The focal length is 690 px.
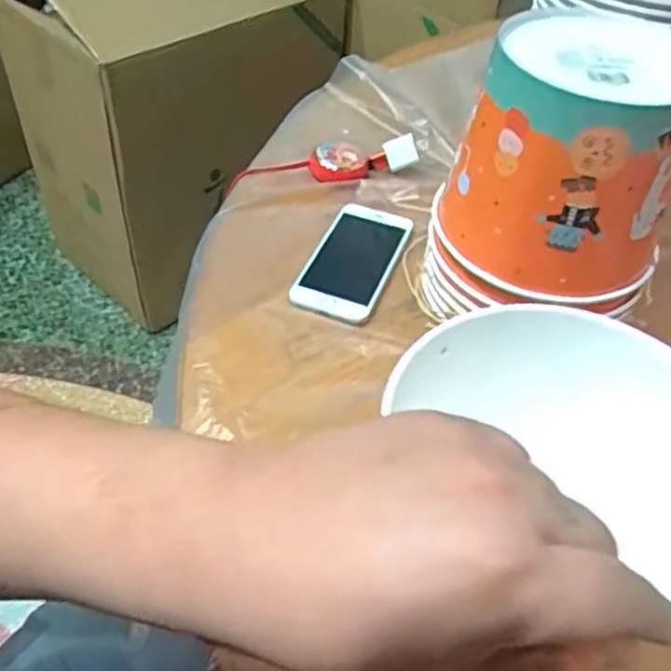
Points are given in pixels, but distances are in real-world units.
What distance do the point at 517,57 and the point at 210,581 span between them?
1.168ft

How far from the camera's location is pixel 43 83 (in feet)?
4.200

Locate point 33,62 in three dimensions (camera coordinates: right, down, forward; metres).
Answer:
(-0.545, -0.491, 1.235)

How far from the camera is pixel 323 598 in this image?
0.660ft

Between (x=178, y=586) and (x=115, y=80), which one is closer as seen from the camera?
(x=178, y=586)

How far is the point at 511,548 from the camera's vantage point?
196 mm

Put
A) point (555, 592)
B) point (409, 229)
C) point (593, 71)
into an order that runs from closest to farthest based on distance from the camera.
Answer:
point (555, 592), point (593, 71), point (409, 229)

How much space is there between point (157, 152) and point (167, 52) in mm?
247

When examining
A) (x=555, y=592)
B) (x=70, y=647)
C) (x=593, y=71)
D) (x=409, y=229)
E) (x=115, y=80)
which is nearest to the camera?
(x=555, y=592)

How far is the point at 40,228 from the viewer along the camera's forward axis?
178.2 cm

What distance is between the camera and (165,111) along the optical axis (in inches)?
49.87

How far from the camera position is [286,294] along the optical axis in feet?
1.754

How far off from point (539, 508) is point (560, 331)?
0.150 m

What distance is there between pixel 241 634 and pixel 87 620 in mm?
353

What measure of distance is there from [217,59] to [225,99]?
0.313ft

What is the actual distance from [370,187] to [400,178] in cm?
3.5

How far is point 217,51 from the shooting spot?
1186mm

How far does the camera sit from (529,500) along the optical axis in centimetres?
21.1

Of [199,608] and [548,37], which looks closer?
[199,608]

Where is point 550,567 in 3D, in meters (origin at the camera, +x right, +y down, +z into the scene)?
(0.062, 0.067, 0.198)

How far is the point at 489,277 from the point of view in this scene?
47.2 centimetres

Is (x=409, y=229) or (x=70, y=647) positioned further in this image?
(x=409, y=229)

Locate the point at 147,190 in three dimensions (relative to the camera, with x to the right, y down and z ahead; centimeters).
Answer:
(-39.5, -30.5, 144.1)
